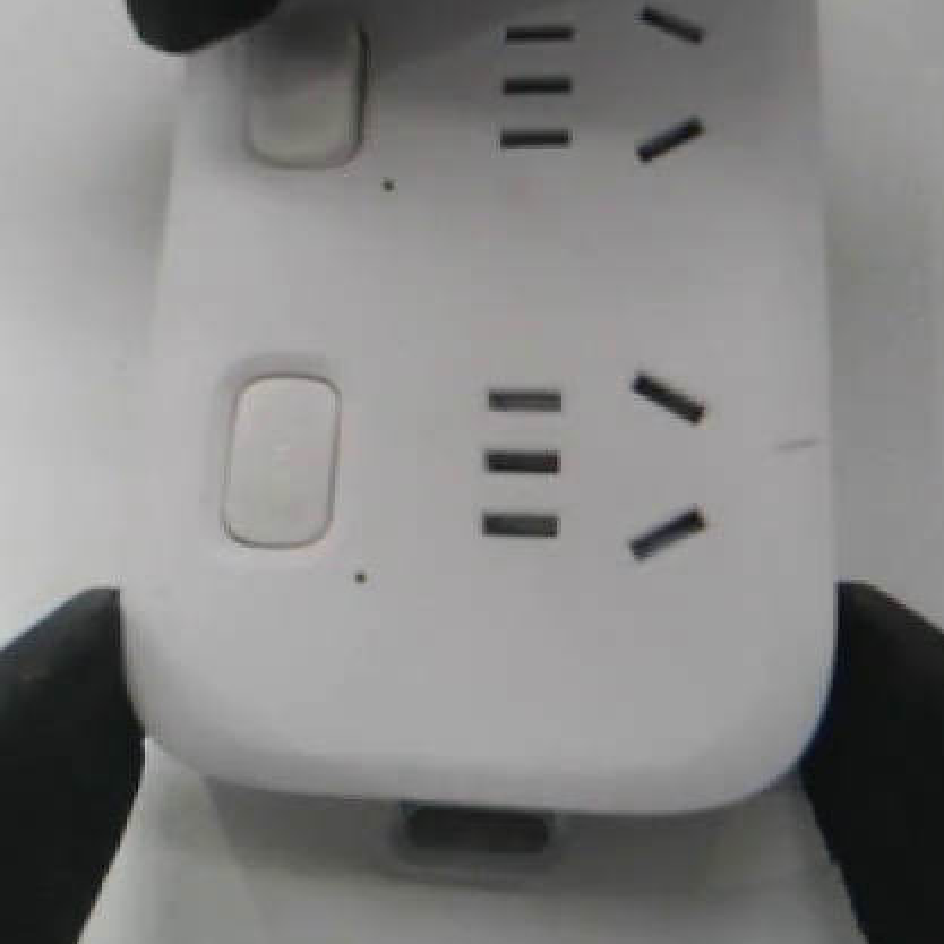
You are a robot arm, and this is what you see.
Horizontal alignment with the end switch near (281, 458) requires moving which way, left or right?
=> left
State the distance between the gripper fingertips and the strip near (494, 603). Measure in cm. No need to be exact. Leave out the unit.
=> 2
